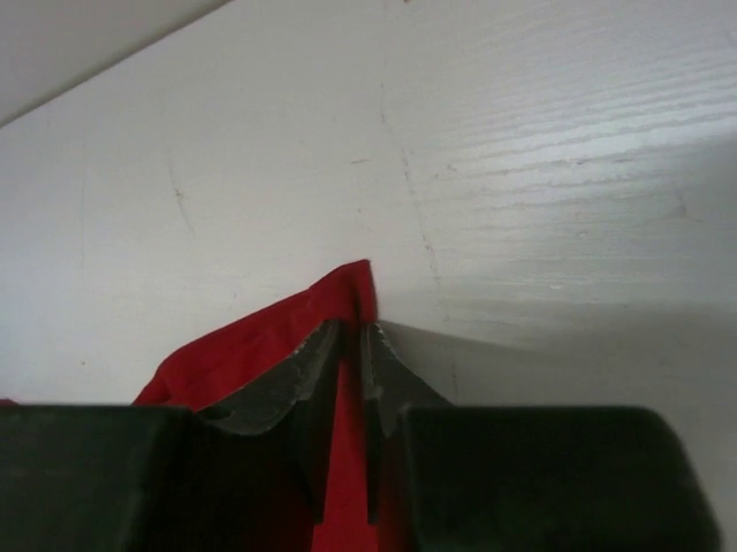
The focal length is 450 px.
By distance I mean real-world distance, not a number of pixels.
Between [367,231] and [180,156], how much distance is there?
0.105 meters

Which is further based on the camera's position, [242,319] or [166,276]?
[166,276]

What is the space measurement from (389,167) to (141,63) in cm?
13.8

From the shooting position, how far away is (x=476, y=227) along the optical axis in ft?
0.399

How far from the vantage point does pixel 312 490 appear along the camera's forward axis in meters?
0.092

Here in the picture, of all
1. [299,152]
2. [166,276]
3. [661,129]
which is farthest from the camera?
[166,276]

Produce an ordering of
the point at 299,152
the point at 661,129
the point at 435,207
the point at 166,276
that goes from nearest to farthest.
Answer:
the point at 661,129
the point at 435,207
the point at 299,152
the point at 166,276

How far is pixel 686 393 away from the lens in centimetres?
10.0

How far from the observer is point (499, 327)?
0.123 m

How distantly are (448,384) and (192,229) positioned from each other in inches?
5.17

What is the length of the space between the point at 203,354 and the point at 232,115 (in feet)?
0.340

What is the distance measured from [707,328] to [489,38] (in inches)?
3.29

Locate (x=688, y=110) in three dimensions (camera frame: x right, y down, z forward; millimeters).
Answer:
(65, -35, 91)

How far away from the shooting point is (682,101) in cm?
9.1

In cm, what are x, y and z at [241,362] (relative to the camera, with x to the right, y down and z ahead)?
(-5.3, 3.3, 18.8)

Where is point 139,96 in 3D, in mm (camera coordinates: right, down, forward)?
(-104, -85, 204)

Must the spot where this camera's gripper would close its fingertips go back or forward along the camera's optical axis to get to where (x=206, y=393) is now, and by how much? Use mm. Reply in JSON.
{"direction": "forward", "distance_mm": 53}

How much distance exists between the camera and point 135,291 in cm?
24.0

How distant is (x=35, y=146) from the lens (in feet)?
0.928

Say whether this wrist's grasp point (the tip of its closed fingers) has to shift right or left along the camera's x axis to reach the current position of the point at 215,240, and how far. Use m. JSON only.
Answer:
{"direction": "left", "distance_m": 0.058}

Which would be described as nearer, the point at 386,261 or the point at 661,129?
the point at 661,129

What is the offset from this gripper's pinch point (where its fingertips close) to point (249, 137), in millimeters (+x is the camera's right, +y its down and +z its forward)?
(-38, -71, 18)

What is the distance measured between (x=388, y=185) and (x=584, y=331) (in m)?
0.067

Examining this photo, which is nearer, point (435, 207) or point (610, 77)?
point (610, 77)

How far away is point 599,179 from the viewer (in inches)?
4.03

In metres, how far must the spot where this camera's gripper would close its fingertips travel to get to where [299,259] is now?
0.034

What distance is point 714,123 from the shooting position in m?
0.089
